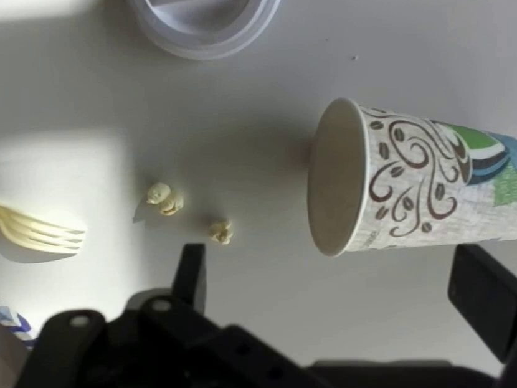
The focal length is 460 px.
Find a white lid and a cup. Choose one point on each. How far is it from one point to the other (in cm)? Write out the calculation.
White lid: pixel (203, 22), depth ≈ 25.3 cm
Cup: pixel (422, 181), depth ≈ 20.3 cm
Difference in the image plane ≈ 13.6 cm
Depth difference = 25.3 − 20.3 = 5.0 cm
Distance = √(difference in the image plane² + depth difference²) = √(13.6² + 5.0²) = 14.5 cm
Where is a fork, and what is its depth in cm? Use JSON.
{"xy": [40, 235], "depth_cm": 31.1}
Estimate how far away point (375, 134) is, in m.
0.198
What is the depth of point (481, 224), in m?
0.224
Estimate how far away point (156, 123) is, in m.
0.290
